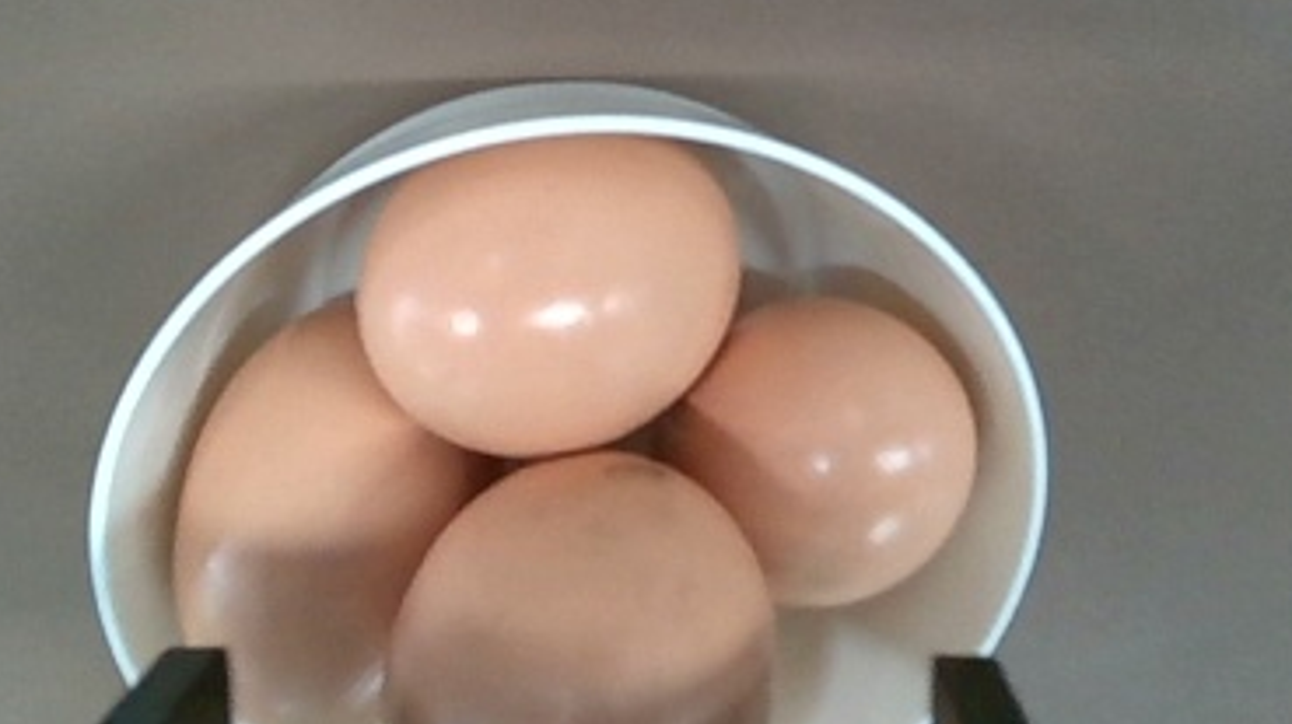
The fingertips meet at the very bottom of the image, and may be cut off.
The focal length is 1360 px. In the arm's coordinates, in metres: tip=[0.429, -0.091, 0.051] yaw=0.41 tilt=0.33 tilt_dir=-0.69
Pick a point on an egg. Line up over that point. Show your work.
Egg: pixel (579, 680)
Spot straight below the gripper: (591, 697)
Gap right in the picture ≈ -0.002 m
Gap up in the picture ≈ 0.015 m
Picture right, in the arm's axes = (cos(yaw), sin(yaw)) = (cos(0.41), sin(0.41)) = (0.917, 0.399)
Picture up, in the arm's axes = (-sin(yaw), cos(yaw)) = (-0.399, 0.917)
Move = gap right · picture right + gap up · picture up = -0.002 · (0.917, 0.399) + 0.015 · (-0.399, 0.917) = (-0.008, 0.013) m
New position = tip + move = (0.429, -0.091) + (-0.008, 0.013) = (0.421, -0.078) m
Length of the move = √((-0.008)² + 0.013²) = 0.015 m
Already lined up (within 0.02 m)? 0.015 < 0.02, so yes
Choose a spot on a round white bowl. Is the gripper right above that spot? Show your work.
Round white bowl: pixel (985, 375)
Spot straight below the gripper: (591, 697)
Gap right in the picture ≈ 0.056 m
Gap up in the picture ≈ 0.027 m
Picture right, in the arm's axes = (cos(yaw), sin(yaw)) = (cos(0.41), sin(0.41)) = (0.917, 0.399)
Picture up, in the arm's axes = (-sin(yaw), cos(yaw)) = (-0.399, 0.917)
Move = gap right · picture right + gap up · picture up = 0.056 · (0.917, 0.399) + 0.027 · (-0.399, 0.917) = (0.041, 0.047) m
New position = tip + move = (0.429, -0.091) + (0.041, 0.047) = (0.470, -0.044) m
Length of the move = √(0.041² + 0.047²) = 0.062 m
Lined up (within 0.02 m)? 0.062 ≥ 0.02, so no
